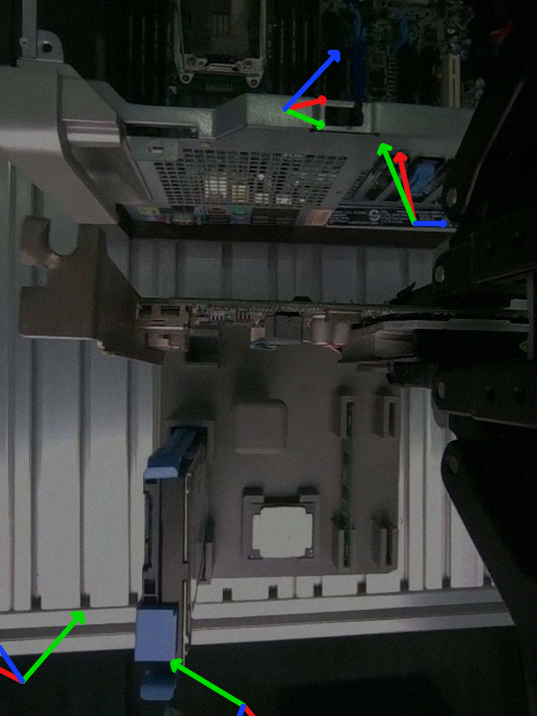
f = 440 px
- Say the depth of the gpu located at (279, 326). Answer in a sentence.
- The range from the camera to the gpu located at (279, 326) is 137 millimeters.
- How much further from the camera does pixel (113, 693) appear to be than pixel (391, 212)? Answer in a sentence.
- Taking pixel (391, 212) as the reference, pixel (113, 693) is farther away by 890 millimeters.
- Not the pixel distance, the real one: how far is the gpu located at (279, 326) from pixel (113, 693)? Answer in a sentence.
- The 3D distance between the gpu located at (279, 326) and pixel (113, 693) comes to 1564 millimeters.
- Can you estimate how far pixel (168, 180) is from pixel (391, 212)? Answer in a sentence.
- The direct distance between pixel (391, 212) and pixel (168, 180) works out to 194 millimeters.
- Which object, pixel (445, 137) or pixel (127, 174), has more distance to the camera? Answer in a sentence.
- Of pixel (445, 137) and pixel (127, 174), the one with the larger depth is pixel (127, 174).
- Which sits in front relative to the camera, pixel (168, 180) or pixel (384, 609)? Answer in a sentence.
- Weighing pixel (168, 180) against pixel (384, 609) for camera distance, the nearer is pixel (168, 180).
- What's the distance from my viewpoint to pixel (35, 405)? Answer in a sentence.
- The z-distance from the camera to pixel (35, 405) is 366 millimeters.
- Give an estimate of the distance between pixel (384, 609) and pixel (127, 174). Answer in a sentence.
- The distance of pixel (384, 609) from pixel (127, 174) is about 412 millimeters.
